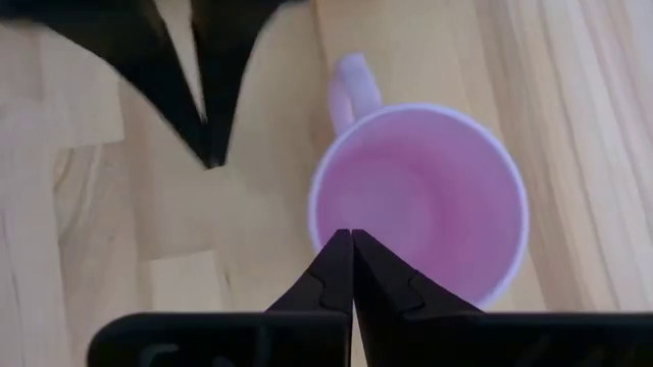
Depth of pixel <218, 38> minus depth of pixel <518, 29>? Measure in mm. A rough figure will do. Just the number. -145
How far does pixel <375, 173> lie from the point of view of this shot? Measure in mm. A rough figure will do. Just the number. 206
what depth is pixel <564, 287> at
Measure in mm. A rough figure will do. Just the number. 220
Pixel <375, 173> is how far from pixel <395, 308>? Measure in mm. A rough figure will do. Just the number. 148
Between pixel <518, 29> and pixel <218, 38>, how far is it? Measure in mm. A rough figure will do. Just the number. 237
